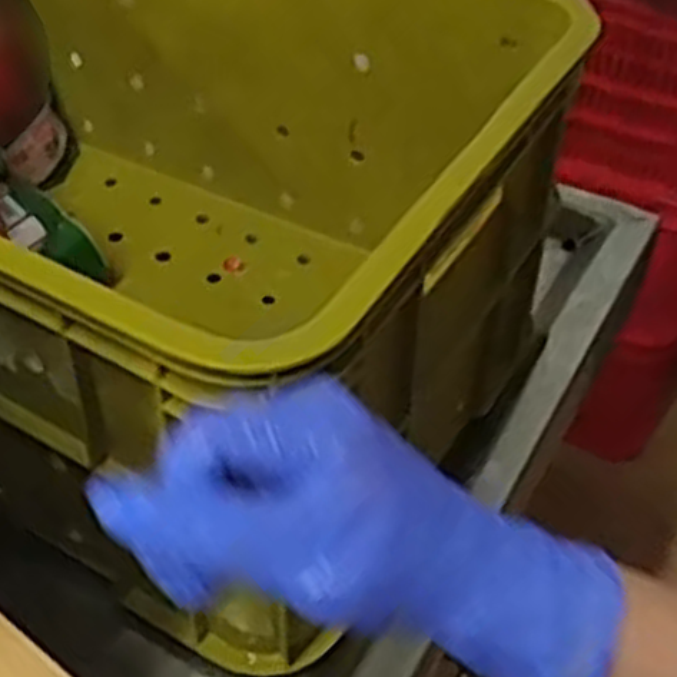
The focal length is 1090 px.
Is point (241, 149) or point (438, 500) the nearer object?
point (438, 500)

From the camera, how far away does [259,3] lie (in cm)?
72.4

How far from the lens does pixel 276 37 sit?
2.408 ft

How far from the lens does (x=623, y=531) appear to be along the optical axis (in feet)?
4.97

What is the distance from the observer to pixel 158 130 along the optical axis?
2.789 feet

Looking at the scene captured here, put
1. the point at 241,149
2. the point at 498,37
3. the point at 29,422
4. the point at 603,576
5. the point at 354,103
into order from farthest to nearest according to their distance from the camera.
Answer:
the point at 241,149, the point at 354,103, the point at 498,37, the point at 29,422, the point at 603,576

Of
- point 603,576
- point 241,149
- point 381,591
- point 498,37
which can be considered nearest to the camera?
point 381,591

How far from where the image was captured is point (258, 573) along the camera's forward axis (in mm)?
288

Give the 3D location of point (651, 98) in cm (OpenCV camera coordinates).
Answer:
(37.3, -28.8, 131.5)

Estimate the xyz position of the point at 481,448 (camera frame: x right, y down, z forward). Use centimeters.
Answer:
(9.4, 7.3, 72.8)

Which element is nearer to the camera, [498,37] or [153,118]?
[498,37]

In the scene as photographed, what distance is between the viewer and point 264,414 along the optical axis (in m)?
0.30

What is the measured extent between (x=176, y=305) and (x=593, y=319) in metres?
0.30

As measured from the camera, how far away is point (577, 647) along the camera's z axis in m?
0.33

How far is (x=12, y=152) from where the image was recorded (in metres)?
0.83

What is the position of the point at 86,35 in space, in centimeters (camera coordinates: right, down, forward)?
(-19.6, -23.6, 83.1)

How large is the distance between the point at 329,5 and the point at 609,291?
289mm

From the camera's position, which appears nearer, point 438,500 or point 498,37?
point 438,500

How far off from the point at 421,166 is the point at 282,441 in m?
0.49

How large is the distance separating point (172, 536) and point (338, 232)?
0.56m

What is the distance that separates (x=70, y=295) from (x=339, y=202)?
0.39 m

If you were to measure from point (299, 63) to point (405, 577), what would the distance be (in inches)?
19.88

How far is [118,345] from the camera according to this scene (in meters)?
0.44
